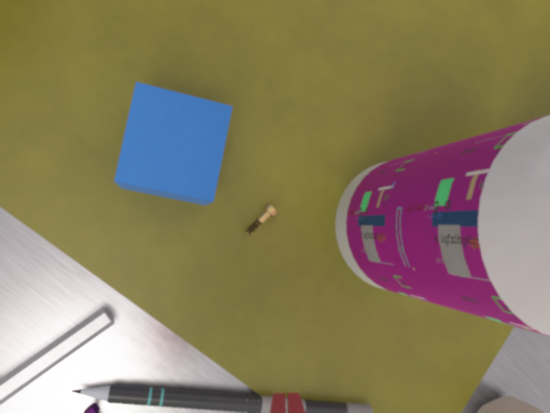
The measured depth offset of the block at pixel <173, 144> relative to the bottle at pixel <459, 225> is 4.9 cm.
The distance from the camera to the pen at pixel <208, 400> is 22.3 cm.
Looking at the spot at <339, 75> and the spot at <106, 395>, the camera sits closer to the spot at <106, 395>.
